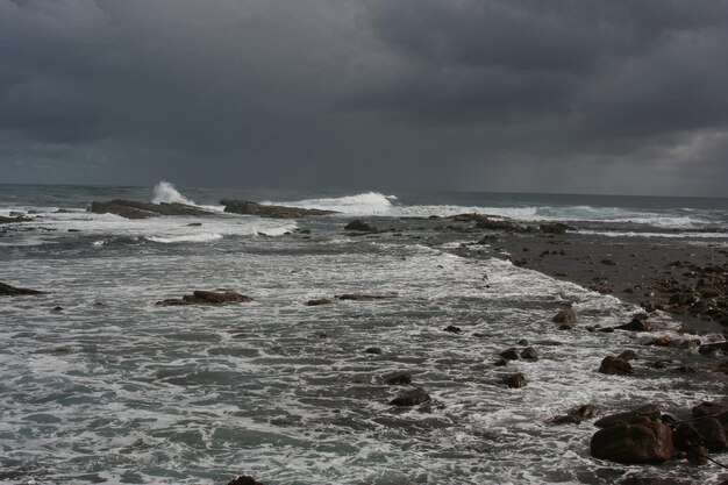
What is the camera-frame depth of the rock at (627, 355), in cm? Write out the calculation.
Edges: (617, 357), (638, 354)
Real span parallel to the image plane: about 36.0 cm
Apparent span = sqrt((638 - 617)^2 + (357 - 354)^2) = 21 px
Focal length: about 630 px
Depth = focal length * real span / apparent span = 630 * 36.0 / 21 = 1080.0 cm
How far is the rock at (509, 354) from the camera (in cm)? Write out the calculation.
Edges: (498, 354), (520, 354)
Real span parallel to the image plane: about 37.0 cm
Apparent span = 520 - 498 = 22 px
Depth = focal length * real span / apparent span = 630 * 37.0 / 22 = 1059.5 cm
